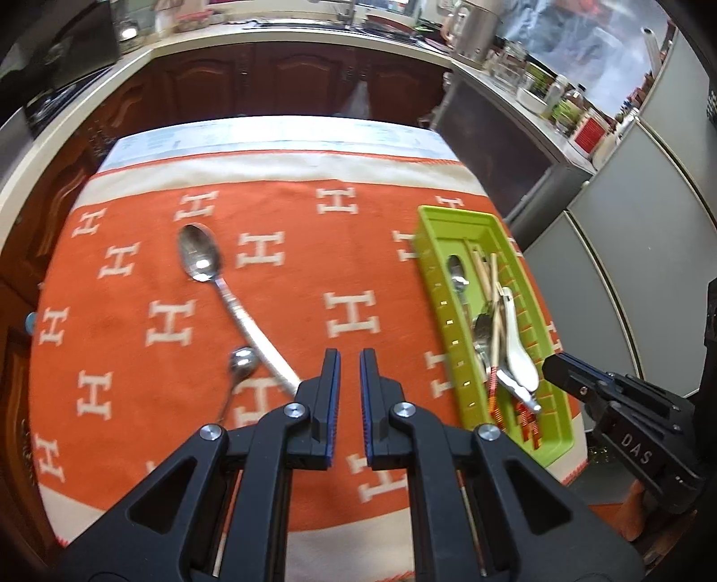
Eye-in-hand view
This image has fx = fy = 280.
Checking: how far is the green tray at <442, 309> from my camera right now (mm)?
I'd say 263 mm.
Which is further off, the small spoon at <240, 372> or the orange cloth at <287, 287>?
Looks like the orange cloth.
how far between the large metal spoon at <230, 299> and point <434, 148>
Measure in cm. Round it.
Straight line: 46 cm.
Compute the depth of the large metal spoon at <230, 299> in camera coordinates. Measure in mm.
237 mm from the camera.
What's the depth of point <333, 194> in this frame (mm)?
336 mm.
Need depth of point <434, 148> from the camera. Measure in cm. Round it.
Around 48 cm.
